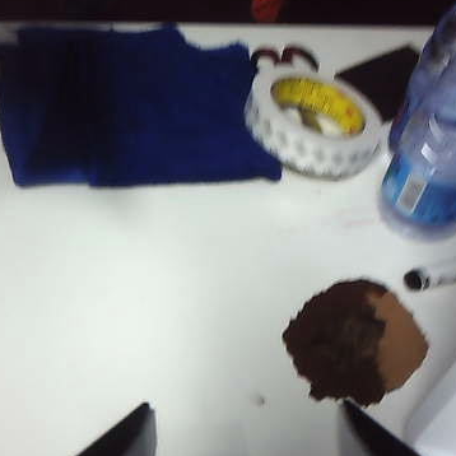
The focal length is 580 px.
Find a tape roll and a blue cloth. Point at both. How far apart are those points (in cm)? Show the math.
Tape roll: pixel (315, 139), depth ≈ 43.8 cm
Blue cloth: pixel (103, 107), depth ≈ 46.3 cm
Gap across the image ≈ 16.8 cm
Depth gap = 46.3 - 43.8 = 2.5 cm
Total distance = sqrt(gap across the image^2 + depth gap^2) = sqrt(16.8^2 + 2.5^2) = 17.0 cm
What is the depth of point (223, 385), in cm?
34.2
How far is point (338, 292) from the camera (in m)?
0.399
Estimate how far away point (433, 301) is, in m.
0.406
